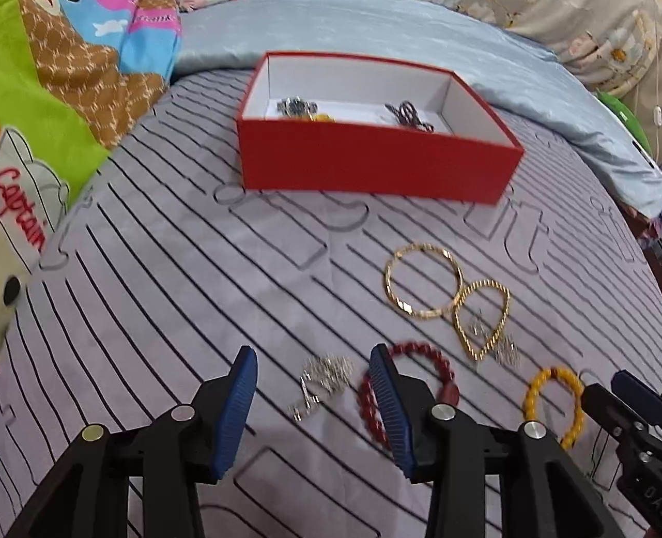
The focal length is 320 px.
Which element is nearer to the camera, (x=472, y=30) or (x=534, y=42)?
(x=472, y=30)

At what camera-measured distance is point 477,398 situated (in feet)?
0.55

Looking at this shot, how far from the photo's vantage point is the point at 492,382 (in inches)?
6.83

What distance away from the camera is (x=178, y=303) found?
0.18 meters

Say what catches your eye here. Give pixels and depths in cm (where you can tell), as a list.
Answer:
- red box [378,166]: 22.9 cm
- red bead bracelet [448,394]
- silver chain [324,377]
- pale blue blanket [415,26]: 62.1 cm

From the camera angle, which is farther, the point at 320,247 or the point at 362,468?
the point at 320,247

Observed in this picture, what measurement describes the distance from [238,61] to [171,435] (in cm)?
47.8

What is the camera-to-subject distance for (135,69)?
0.34 metres

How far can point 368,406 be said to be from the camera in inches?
6.22

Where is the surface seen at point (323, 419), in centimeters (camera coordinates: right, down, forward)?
(-0.3, 7.9, 15.4)

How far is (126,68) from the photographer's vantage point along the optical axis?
33.1cm

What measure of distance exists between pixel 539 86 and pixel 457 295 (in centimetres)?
64.8

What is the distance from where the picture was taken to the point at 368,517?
0.12 metres

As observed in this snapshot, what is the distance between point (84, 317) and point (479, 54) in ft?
2.71

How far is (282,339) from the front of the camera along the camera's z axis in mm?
178

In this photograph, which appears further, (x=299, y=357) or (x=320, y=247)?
(x=320, y=247)

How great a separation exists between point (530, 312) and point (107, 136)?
509mm

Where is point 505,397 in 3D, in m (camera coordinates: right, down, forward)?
(0.112, 0.081, 0.168)
